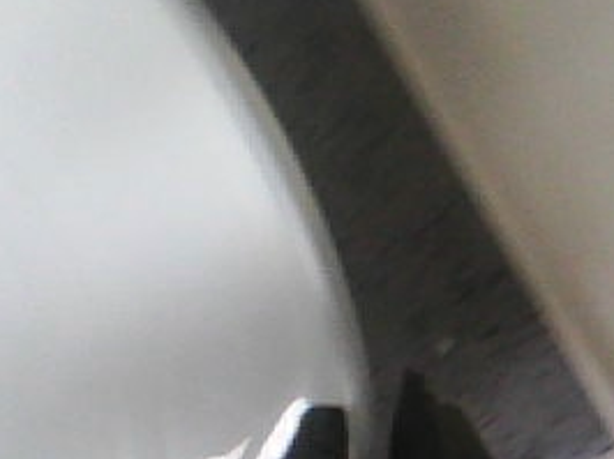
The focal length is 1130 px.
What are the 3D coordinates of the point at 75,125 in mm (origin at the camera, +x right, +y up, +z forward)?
(-31, 14, 157)

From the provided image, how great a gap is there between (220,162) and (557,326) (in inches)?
3.90

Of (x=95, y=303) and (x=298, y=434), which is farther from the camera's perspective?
(x=95, y=303)

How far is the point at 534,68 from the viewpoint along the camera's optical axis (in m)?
0.224

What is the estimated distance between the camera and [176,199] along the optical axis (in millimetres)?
155

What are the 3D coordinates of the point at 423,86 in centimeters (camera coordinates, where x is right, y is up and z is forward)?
(2.4, 2.9, 23.1)

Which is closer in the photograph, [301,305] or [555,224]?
[301,305]

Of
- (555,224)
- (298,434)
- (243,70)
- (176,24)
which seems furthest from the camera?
(243,70)

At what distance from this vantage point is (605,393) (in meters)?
0.223

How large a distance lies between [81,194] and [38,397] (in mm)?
31

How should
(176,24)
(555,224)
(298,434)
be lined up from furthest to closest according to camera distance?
(555,224) → (176,24) → (298,434)

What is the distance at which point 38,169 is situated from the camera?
0.160 m

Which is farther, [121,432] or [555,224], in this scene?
[555,224]

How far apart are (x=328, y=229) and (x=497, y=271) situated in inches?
1.46

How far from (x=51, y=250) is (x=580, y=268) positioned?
0.355 feet

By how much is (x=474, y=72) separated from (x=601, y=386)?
68mm

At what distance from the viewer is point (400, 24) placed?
8.96 inches

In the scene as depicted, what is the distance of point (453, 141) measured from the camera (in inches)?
9.07

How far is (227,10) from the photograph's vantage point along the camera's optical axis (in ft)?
0.808

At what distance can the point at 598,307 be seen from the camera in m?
0.221

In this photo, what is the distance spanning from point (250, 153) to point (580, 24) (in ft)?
0.316

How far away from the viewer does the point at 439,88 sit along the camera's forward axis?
0.746 feet

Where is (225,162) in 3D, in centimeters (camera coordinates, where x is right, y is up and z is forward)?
(-1.1, 0.9, 15.3)
